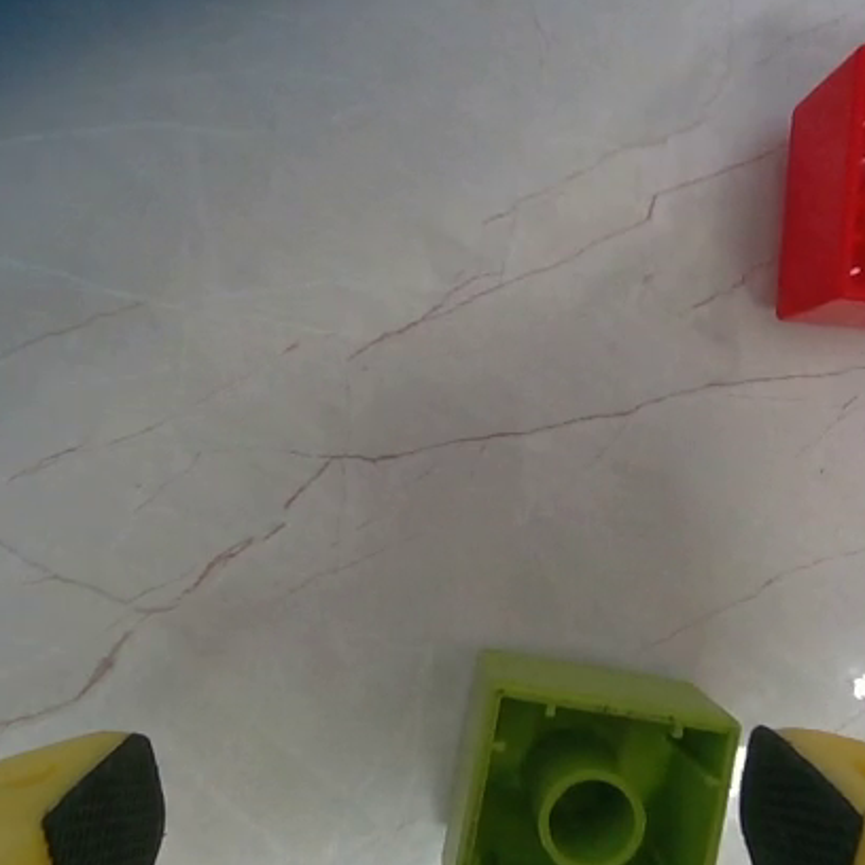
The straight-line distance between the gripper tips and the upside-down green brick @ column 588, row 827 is 29 mm.
